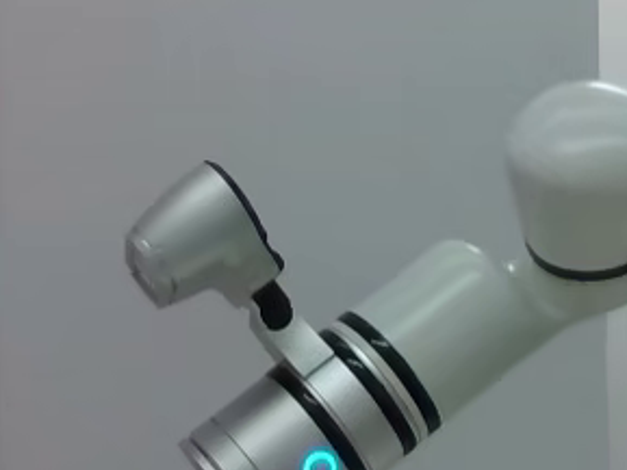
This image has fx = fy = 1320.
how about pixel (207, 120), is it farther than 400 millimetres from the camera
Yes.
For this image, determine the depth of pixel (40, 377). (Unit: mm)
863 millimetres.
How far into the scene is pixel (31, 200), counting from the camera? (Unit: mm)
880 millimetres.
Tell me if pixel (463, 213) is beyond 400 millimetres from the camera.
Yes.
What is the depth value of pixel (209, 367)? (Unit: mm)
854 millimetres.
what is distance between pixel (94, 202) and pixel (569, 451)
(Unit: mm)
347 millimetres.
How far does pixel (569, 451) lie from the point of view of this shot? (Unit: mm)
825 millimetres.
